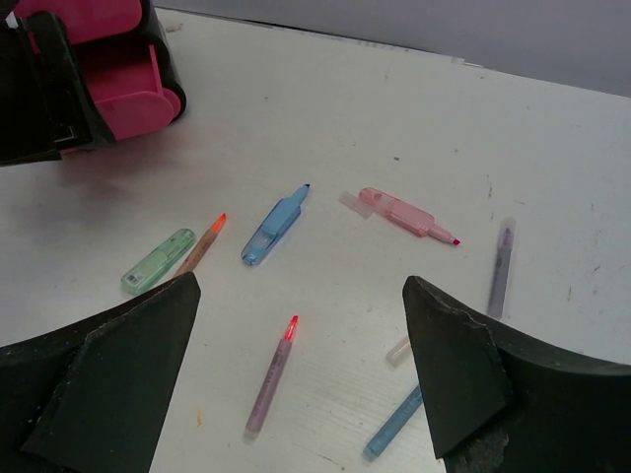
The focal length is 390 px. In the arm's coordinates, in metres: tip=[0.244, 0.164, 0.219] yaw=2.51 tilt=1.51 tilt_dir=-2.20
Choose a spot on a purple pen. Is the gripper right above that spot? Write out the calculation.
Purple pen: at (266, 394)
Spot straight below the gripper: (324, 407)
Error right in the image ~ -0.046 m
Error up in the image ~ 0.009 m
Image right, in the arm's axes = (cos(yaw), sin(yaw)) = (cos(2.51), sin(2.51)) = (-0.807, 0.590)
Image up, in the arm's axes = (-sin(yaw), cos(yaw)) = (-0.590, -0.807)
Move = error right * image right + error up * image up = -0.046 * (-0.807, 0.590) + 0.009 * (-0.590, -0.807) = (0.032, -0.034) m
Target = tip + move = (0.244, 0.164) + (0.032, -0.034) = (0.276, 0.130) m
Length of the move = sqrt(0.032**2 + (-0.034)**2) = 0.047 m
Lined up (within 0.02 m)? 0.047 >= 0.02, so no
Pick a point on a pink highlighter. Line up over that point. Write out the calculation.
Pink highlighter: at (399, 212)
Spot straight below the gripper: (324, 407)
Error right in the image ~ 0.082 m
Error up in the image ~ 0.189 m
Image right, in the arm's axes = (cos(yaw), sin(yaw)) = (cos(2.51), sin(2.51)) = (-0.807, 0.590)
Image up, in the arm's axes = (-sin(yaw), cos(yaw)) = (-0.590, -0.807)
Move = error right * image right + error up * image up = 0.082 * (-0.807, 0.590) + 0.189 * (-0.590, -0.807) = (-0.178, -0.104) m
Target = tip + move = (0.244, 0.164) + (-0.178, -0.104) = (0.066, 0.060) m
Length of the move = sqrt((-0.178)**2 + (-0.104)**2) = 0.206 m
Lined up already (within 0.02 m)? 0.206 >= 0.02, so no
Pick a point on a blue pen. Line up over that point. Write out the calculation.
Blue pen: at (286, 211)
Spot straight below the gripper: (324, 407)
Error right in the image ~ -0.037 m
Error up in the image ~ 0.192 m
Image right, in the arm's axes = (cos(yaw), sin(yaw)) = (cos(2.51), sin(2.51)) = (-0.807, 0.590)
Image up, in the arm's axes = (-sin(yaw), cos(yaw)) = (-0.590, -0.807)
Move = error right * image right + error up * image up = -0.037 * (-0.807, 0.590) + 0.192 * (-0.590, -0.807) = (-0.083, -0.177) m
Target = tip + move = (0.244, 0.164) + (-0.083, -0.177) = (0.161, -0.013) m
Length of the move = sqrt((-0.083)**2 + (-0.177)**2) = 0.195 m
Lined up already (within 0.02 m)? 0.195 >= 0.02, so no
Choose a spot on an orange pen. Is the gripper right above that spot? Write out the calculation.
Orange pen: at (209, 236)
Spot straight below the gripper: (324, 407)
Error right in the image ~ -0.118 m
Error up in the image ~ 0.166 m
Image right, in the arm's axes = (cos(yaw), sin(yaw)) = (cos(2.51), sin(2.51)) = (-0.807, 0.590)
Image up, in the arm's axes = (-sin(yaw), cos(yaw)) = (-0.590, -0.807)
Move = error right * image right + error up * image up = -0.118 * (-0.807, 0.590) + 0.166 * (-0.590, -0.807) = (-0.003, -0.204) m
Target = tip + move = (0.244, 0.164) + (-0.003, -0.204) = (0.241, -0.040) m
Length of the move = sqrt((-0.003)**2 + (-0.204)**2) = 0.204 m
Lined up (within 0.02 m)? 0.204 >= 0.02, so no
